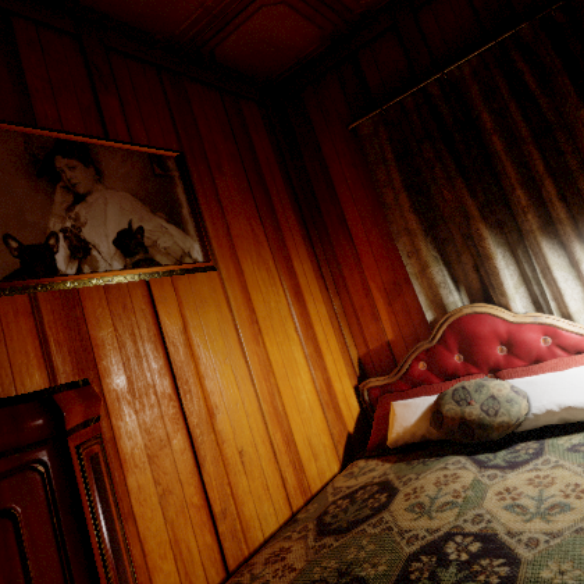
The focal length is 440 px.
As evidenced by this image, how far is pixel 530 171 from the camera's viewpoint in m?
2.18

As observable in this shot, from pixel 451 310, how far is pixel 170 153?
1726mm

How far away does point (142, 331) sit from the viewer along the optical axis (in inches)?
70.7

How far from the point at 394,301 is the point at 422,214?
0.58 metres

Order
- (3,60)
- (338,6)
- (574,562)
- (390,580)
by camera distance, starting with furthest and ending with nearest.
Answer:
(338,6), (3,60), (390,580), (574,562)

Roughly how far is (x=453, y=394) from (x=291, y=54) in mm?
2238

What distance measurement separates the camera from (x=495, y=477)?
1.67 metres

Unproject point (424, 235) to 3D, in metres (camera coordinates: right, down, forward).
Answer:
(0.77, -0.33, 2.53)

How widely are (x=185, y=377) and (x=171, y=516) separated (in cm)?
49

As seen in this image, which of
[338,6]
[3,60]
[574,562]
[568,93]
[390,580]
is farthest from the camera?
[338,6]

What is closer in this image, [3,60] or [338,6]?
[3,60]

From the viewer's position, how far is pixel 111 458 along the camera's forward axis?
158 cm

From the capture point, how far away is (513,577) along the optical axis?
1144 millimetres

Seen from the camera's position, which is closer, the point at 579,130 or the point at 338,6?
the point at 579,130

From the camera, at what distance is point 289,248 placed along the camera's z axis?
2.75 meters

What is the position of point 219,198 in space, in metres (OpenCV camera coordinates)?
(-0.39, -0.51, 2.37)

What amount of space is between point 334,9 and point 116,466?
8.24ft

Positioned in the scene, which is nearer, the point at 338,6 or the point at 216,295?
the point at 216,295

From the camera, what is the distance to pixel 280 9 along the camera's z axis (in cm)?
229

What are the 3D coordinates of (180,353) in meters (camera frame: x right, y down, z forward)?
(-0.46, 0.25, 1.90)

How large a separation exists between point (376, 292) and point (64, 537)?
221cm

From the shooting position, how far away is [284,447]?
2.22m

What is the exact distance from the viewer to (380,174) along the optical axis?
8.58 feet
